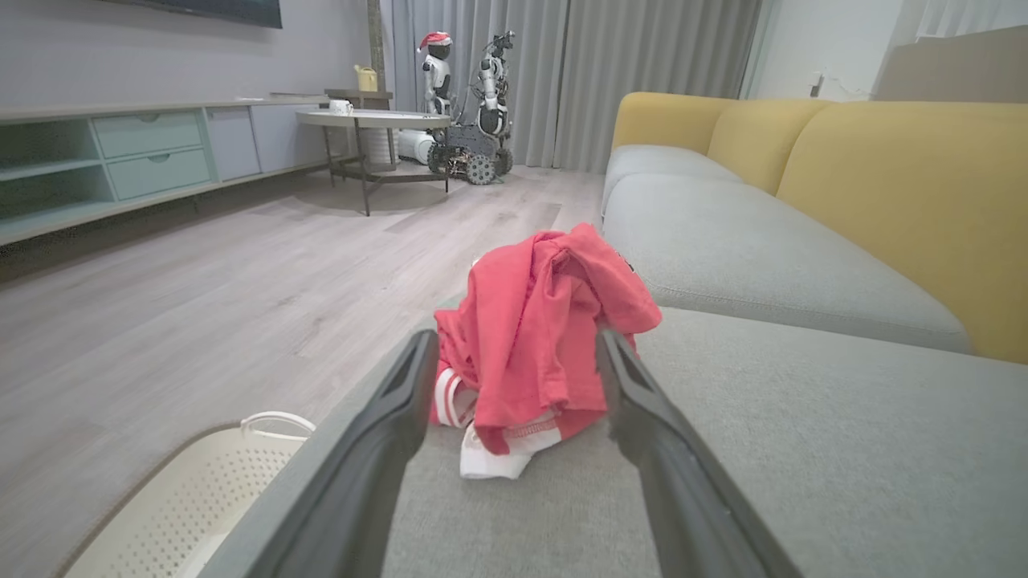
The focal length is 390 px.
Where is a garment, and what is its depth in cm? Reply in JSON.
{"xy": [534, 338], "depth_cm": 23.5}
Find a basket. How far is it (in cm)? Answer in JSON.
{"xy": [193, 501], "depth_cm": 55.0}
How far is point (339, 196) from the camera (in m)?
2.26
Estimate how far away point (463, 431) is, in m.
0.29
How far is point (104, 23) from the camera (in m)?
1.43
